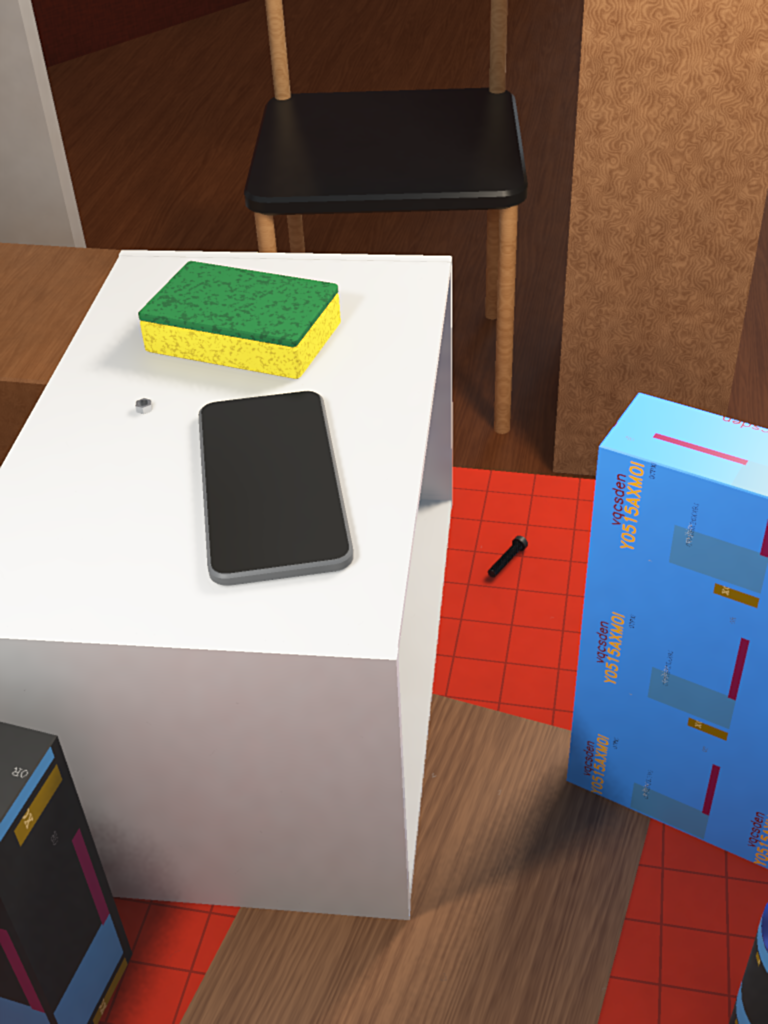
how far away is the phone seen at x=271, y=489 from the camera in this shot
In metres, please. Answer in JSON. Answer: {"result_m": 0.661}
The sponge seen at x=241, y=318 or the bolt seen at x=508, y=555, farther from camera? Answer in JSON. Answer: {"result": "bolt"}
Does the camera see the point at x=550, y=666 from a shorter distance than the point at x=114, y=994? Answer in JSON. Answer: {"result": false}
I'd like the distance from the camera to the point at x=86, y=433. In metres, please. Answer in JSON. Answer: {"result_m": 0.721}
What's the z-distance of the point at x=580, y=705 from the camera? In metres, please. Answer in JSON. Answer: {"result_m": 0.743}
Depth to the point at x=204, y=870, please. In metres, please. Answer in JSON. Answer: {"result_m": 0.714}
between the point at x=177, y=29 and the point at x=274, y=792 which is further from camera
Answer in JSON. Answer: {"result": "point at x=177, y=29"}
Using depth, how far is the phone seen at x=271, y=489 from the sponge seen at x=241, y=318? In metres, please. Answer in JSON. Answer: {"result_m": 0.148}
